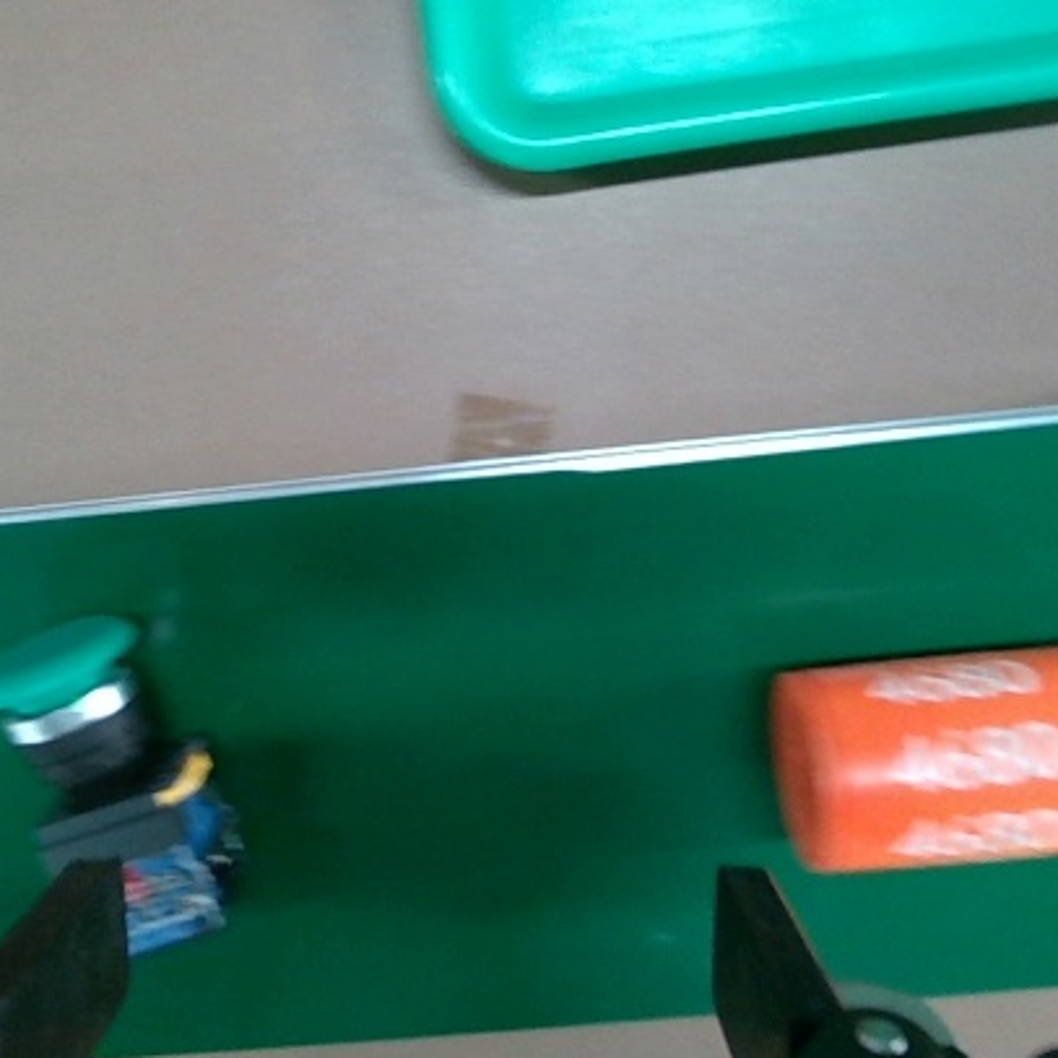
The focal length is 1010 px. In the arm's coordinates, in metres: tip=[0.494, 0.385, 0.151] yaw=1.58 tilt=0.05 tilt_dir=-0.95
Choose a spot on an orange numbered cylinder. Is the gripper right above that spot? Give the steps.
Orange numbered cylinder: pixel (1017, 755)
Going straight down, the gripper lands at: (463, 716)
Error right in the picture ≈ 0.123 m
Error up in the picture ≈ 0.000 m
Picture right, in the arm's axes = (cos(yaw), sin(yaw)) = (cos(1.58), sin(1.58)) = (-0.009, 1.000)
Picture up, in the arm's axes = (-sin(yaw), cos(yaw)) = (-1.000, -0.009)
Move = error right * picture right + error up * picture up = 0.123 * (-0.009, 1.000) + 0.000 * (-1.000, -0.009) = (-0.001, 0.123) m
Goal = tip + move = (0.494, 0.385) + (-0.001, 0.123) = (0.493, 0.508) m
Distance to move = sqrt((-0.001)^2 + 0.123^2) = 0.123 m
Lined up (within 0.02 m)? 0.123 >= 0.02, so no
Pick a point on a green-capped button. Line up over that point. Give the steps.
Green-capped button: pixel (63, 664)
Going straight down, the gripper lands at: (463, 716)
Error right in the picture ≈ -0.090 m
Error up in the picture ≈ 0.019 m
Picture right, in the arm's axes = (cos(yaw), sin(yaw)) = (cos(1.58), sin(1.58)) = (-0.009, 1.000)
Picture up, in the arm's axes = (-sin(yaw), cos(yaw)) = (-1.000, -0.009)
Move = error right * picture right + error up * picture up = -0.090 * (-0.009, 1.000) + 0.019 * (-1.000, -0.009) = (-0.018, -0.090) m
Goal = tip + move = (0.494, 0.385) + (-0.018, -0.090) = (0.476, 0.295) m
Distance to move = sqrt((-0.018)^2 + (-0.090)^2) = 0.092 m
Lined up before moving (within 0.02 m)? 0.092 >= 0.02, so no
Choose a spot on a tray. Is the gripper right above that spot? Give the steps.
Tray: pixel (601, 29)
Going straight down, the gripper lands at: (463, 716)
Error right in the picture ≈ 0.038 m
Error up in the picture ≈ 0.181 m
Picture right, in the arm's axes = (cos(yaw), sin(yaw)) = (cos(1.58), sin(1.58)) = (-0.009, 1.000)
Picture up, in the arm's axes = (-sin(yaw), cos(yaw)) = (-1.000, -0.009)
Move = error right * picture right + error up * picture up = 0.038 * (-0.009, 1.000) + 0.181 * (-1.000, -0.009) = (-0.181, 0.036) m
Goal = tip + move = (0.494, 0.385) + (-0.181, 0.036) = (0.313, 0.421) m
Distance to move = sqrt((-0.181)^2 + 0.036^2) = 0.185 m
Lined up (within 0.02 m)? 0.185 >= 0.02, so no
